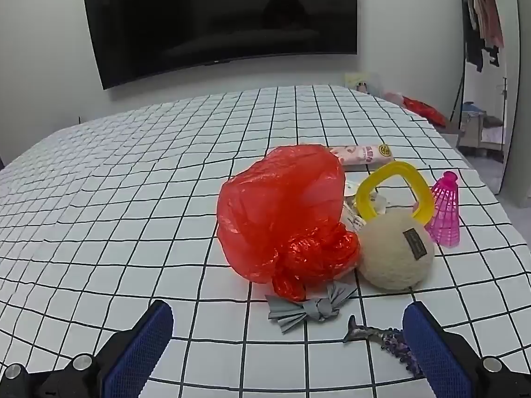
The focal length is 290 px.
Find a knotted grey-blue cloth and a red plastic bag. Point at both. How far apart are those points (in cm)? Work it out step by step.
Knotted grey-blue cloth: pixel (289, 313), depth ≈ 20.6 cm
Red plastic bag: pixel (282, 233), depth ≈ 19.7 cm
Difference across the image ≈ 6.1 cm
Depth difference = 20.6 − 19.7 = 0.9 cm
Total distance = √(difference across the image² + depth difference²) = √(6.1² + 0.9²) = 6.2 cm
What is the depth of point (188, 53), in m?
1.20
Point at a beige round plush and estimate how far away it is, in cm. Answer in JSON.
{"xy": [396, 243], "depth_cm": 20.7}
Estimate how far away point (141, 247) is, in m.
0.29
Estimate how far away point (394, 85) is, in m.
1.35
